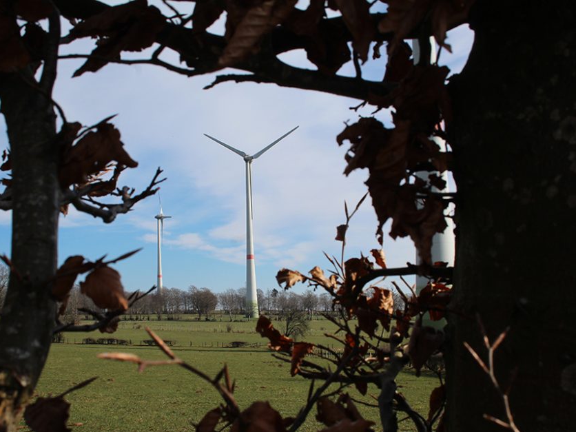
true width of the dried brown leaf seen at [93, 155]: 4.5 centimeters
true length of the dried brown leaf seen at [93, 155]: 8.2 centimeters
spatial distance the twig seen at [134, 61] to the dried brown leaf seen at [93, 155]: 11.9 centimeters
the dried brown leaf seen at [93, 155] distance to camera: 79.8 centimeters
